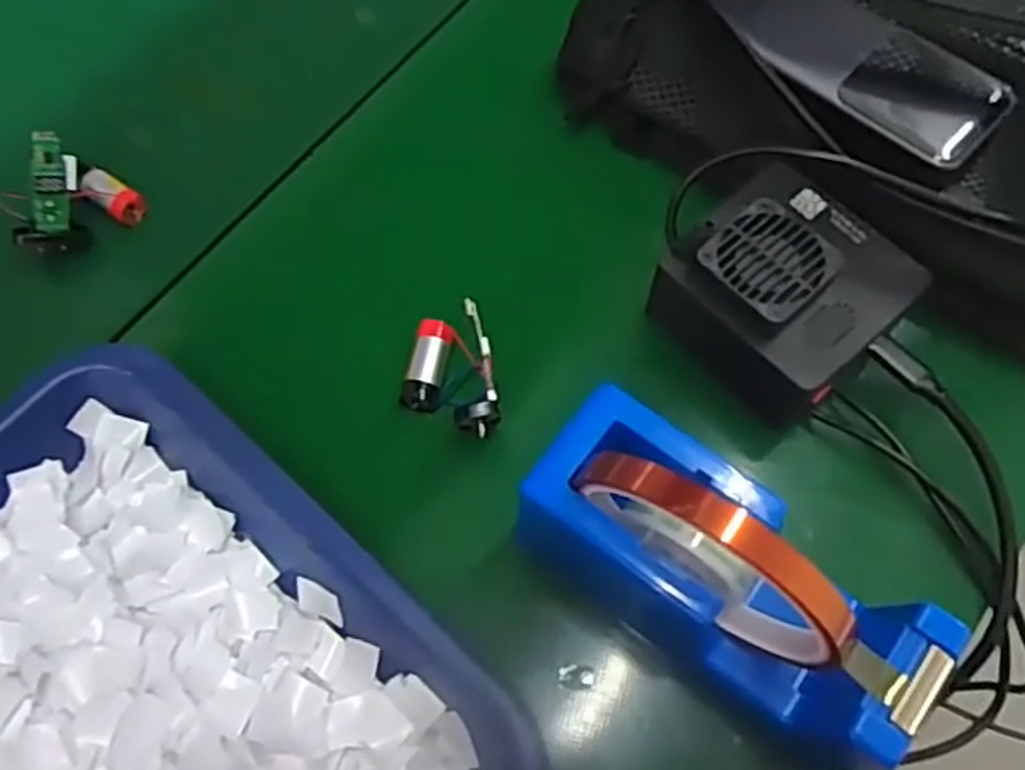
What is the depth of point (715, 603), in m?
0.26
